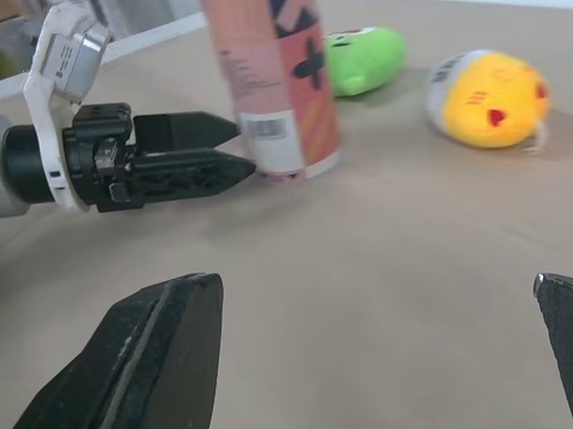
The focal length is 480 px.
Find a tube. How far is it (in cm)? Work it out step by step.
Position in the image: (267, 65)
Opposite edges: (223, 71), (324, 54)
Size in pixels = sqrt((324 - 223)^2 + (71 - 54)^2) = 102 px
Actual size: about 6.2 cm
Distance from the camera = focal length * actual size / size in pixels = 480 * 6.2 / 102 = 29.2 cm
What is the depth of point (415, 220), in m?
0.26
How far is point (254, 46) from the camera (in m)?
0.27
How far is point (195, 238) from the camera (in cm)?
28.8
